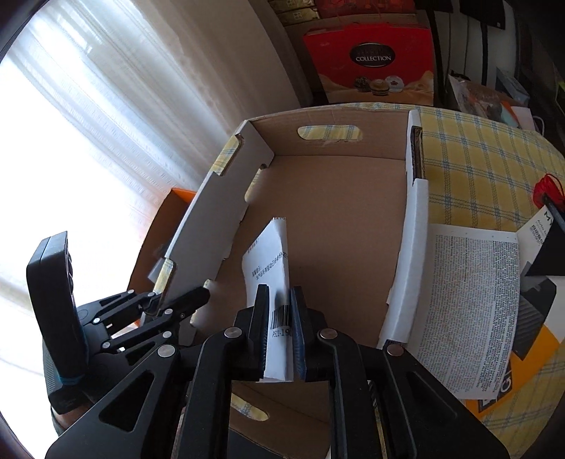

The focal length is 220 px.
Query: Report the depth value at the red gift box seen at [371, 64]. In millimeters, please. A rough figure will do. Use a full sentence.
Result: From the lens, the red gift box seen at [371, 64] is about 386mm away.
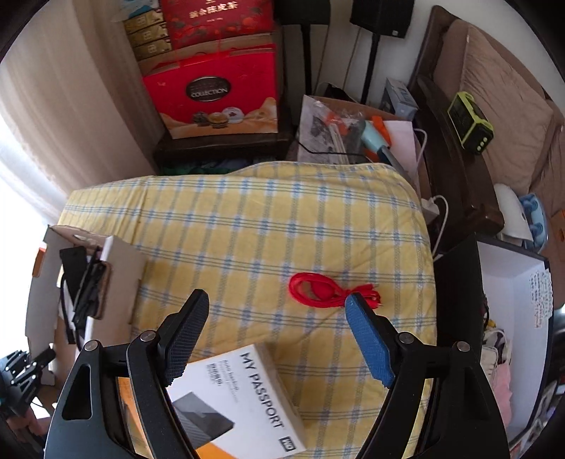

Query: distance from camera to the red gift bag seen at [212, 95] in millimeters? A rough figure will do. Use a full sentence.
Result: The camera is separated from the red gift bag seen at [212, 95] by 431mm.
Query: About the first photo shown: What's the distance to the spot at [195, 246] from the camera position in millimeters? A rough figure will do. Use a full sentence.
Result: The spot at [195, 246] has a depth from the camera of 189mm.
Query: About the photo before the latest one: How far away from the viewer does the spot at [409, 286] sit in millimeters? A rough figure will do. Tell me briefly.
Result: The depth of the spot at [409, 286] is 87mm.
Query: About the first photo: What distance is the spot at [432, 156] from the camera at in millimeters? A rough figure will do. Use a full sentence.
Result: Seen from the camera, the spot at [432, 156] lies at a depth of 176mm.
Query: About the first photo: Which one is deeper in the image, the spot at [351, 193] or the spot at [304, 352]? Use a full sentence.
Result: Measured from the camera, the farther of the spot at [304, 352] and the spot at [351, 193] is the spot at [351, 193].
